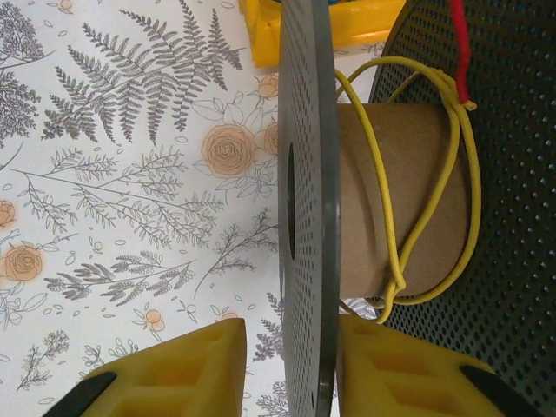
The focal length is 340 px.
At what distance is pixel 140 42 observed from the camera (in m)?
0.251

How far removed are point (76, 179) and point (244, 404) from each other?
0.215 metres

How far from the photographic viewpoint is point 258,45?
0.705ft

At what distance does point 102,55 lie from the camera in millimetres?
250

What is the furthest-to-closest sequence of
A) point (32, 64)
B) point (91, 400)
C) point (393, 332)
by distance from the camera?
1. point (32, 64)
2. point (393, 332)
3. point (91, 400)

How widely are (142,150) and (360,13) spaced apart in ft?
0.590

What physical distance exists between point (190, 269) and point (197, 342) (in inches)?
7.41

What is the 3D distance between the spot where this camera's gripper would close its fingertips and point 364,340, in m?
0.025

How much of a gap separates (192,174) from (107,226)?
7.5 centimetres

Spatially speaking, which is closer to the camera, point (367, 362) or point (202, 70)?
point (367, 362)

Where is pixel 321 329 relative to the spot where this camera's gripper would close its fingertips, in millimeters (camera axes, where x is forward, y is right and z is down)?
(-29, 6, -11)

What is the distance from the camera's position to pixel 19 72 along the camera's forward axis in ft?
0.811

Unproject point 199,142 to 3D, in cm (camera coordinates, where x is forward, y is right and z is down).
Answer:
(25.5, -6.2, -5.1)

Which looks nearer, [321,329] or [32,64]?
[321,329]

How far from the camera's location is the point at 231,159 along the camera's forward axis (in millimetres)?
257

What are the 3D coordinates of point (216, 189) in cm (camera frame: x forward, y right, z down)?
(25.7, -4.9, -1.5)

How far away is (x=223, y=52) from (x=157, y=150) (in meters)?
0.089

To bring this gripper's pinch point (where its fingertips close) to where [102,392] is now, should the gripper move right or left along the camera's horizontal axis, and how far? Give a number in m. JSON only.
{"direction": "left", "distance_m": 0.034}

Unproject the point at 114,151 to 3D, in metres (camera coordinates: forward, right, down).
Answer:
(0.252, -0.125, -0.043)

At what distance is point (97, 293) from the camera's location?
254 mm

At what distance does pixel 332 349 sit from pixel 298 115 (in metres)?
0.056

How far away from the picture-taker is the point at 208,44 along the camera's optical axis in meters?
0.253

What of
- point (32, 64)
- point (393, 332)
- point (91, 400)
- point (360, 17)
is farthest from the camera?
point (32, 64)

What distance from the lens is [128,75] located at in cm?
25.1

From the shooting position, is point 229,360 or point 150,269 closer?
point 229,360

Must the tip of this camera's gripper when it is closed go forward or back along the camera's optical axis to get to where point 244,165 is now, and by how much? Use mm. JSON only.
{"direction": "forward", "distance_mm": 163}

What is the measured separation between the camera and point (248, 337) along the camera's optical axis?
261 mm
